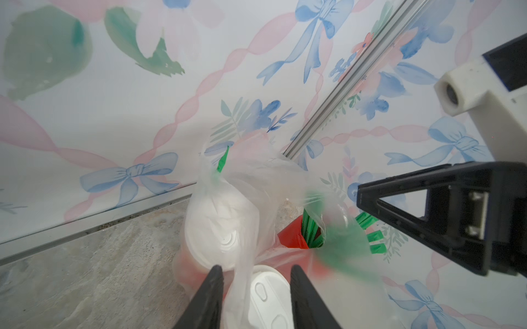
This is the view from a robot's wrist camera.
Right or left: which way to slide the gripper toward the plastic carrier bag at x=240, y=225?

left

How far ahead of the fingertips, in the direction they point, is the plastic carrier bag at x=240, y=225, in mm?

104mm

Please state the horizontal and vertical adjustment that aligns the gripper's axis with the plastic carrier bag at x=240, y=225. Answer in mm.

left by 22mm / down by 68mm

